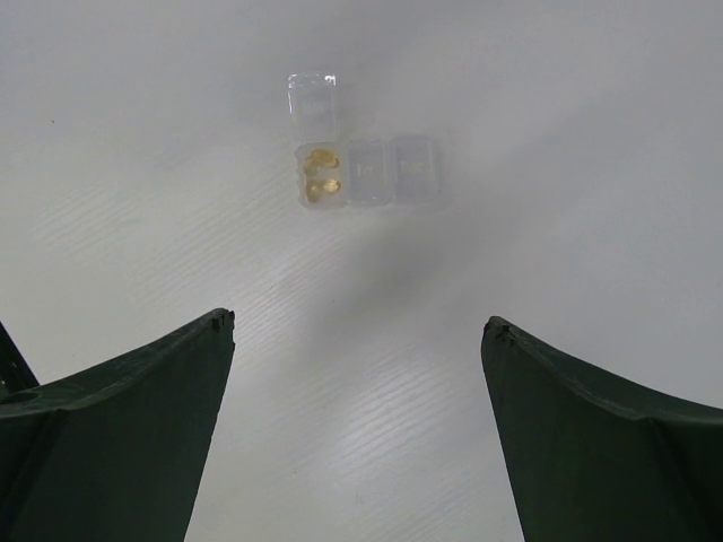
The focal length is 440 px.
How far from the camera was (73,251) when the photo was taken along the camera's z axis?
0.29 m

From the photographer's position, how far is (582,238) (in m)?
0.29

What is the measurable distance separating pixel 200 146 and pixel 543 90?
0.761 feet

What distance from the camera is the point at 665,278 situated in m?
0.30

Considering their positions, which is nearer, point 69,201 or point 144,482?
point 144,482

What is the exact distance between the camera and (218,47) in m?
0.29

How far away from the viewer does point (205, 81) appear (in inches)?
11.47

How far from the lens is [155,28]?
0.29 meters

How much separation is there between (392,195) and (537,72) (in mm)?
128

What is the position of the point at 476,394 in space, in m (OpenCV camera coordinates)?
(0.076, 0.083, 0.295)

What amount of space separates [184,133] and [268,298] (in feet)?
0.40

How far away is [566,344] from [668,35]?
22.0cm

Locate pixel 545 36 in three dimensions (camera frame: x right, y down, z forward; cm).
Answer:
(12.2, -15.7, 29.4)

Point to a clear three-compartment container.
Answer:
(367, 174)

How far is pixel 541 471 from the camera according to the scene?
0.10m

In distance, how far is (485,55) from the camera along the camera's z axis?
29.3cm

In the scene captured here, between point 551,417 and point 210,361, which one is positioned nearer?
point 551,417

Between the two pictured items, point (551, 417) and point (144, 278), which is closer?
point (551, 417)
